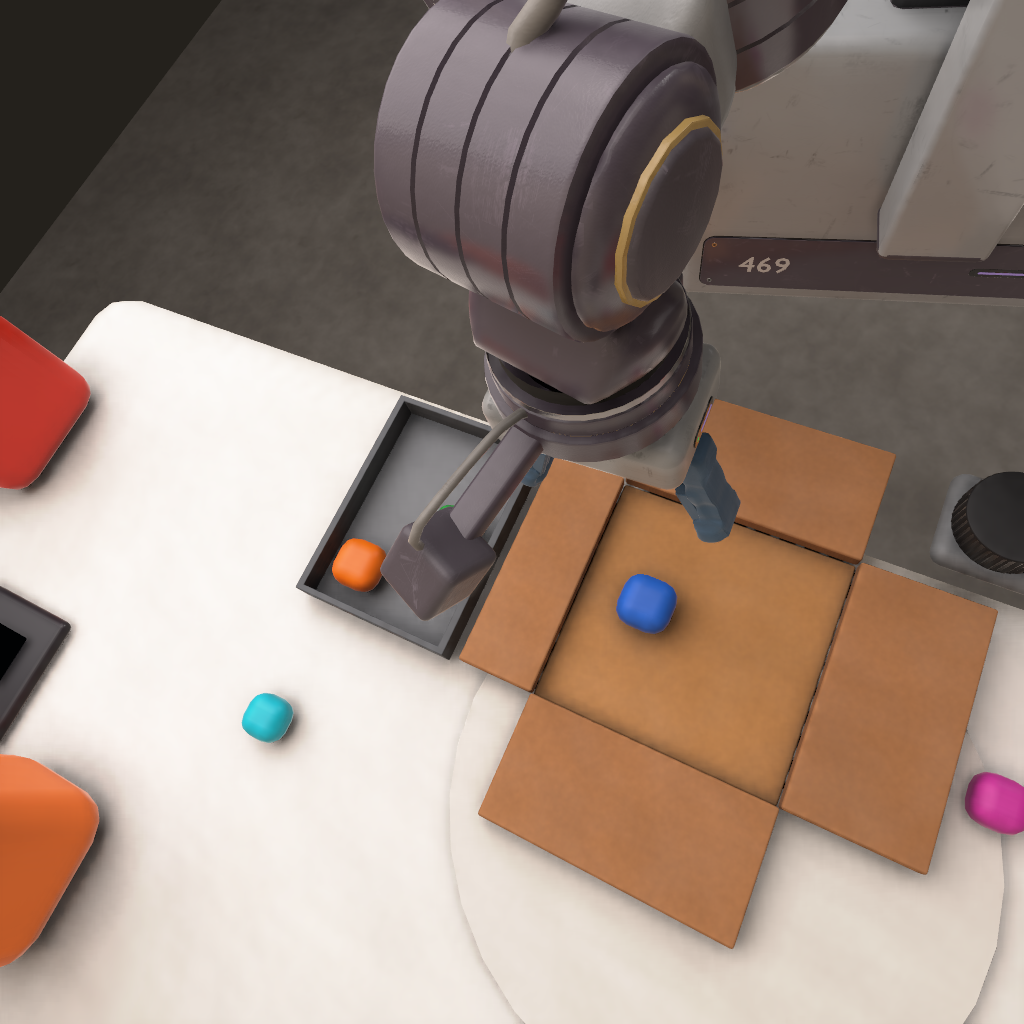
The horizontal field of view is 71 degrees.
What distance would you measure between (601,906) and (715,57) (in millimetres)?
483

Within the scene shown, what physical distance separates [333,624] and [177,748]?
155mm

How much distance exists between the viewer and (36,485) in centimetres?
67.8

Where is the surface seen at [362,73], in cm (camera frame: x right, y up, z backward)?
(-46.3, 135.8, -220.6)

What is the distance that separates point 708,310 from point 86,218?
6.173ft

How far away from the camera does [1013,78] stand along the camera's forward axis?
0.315m

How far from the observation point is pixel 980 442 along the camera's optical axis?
150.0 cm

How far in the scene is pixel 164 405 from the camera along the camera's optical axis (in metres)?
0.687

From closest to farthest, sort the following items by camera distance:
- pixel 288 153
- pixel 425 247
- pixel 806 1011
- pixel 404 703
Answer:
1. pixel 425 247
2. pixel 806 1011
3. pixel 404 703
4. pixel 288 153

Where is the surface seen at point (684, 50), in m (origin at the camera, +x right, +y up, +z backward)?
(0.033, 0.087, -0.135)

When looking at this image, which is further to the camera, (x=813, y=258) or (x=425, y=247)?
(x=813, y=258)

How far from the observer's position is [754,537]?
0.539 meters

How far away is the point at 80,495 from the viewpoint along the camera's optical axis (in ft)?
2.185

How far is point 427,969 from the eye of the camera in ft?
1.587

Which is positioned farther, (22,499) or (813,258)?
(22,499)

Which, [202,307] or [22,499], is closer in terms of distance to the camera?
[22,499]

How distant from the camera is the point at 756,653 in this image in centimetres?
51.0

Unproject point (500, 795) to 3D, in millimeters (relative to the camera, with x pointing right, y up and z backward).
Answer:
(-8, -196, -492)

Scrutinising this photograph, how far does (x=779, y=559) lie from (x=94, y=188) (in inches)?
98.09

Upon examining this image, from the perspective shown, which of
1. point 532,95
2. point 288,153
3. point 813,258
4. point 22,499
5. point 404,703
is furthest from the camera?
point 288,153

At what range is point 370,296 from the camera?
6.227 feet

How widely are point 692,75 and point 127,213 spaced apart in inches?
98.14

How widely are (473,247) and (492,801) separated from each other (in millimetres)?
428
